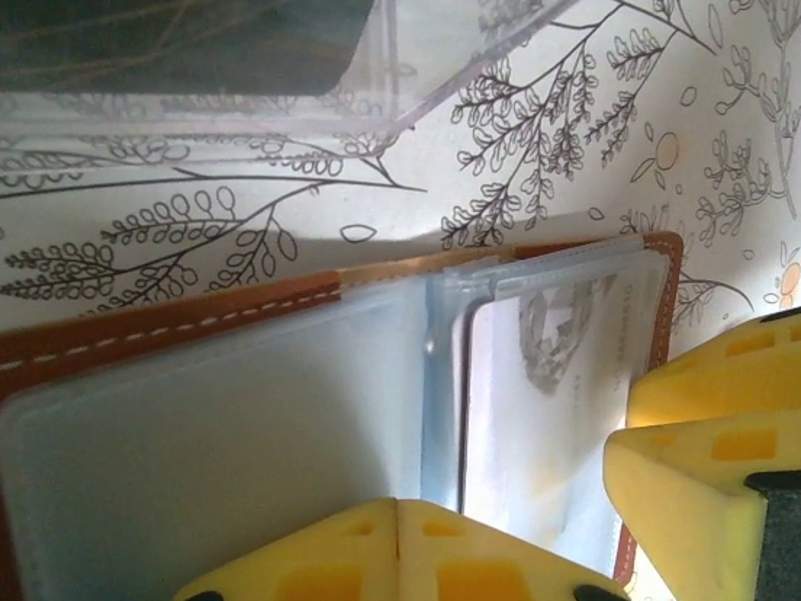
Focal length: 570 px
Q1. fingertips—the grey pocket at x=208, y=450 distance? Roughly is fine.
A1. My estimate: 4 cm.

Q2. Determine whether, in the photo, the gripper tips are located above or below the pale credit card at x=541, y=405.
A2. The gripper tips appear below the pale credit card at x=541, y=405 in the photo.

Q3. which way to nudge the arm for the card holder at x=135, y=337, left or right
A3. Pretty sure it's left.

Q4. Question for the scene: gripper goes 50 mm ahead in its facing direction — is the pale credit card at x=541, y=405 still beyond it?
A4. no

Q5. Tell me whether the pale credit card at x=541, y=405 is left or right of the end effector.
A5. My answer: right.

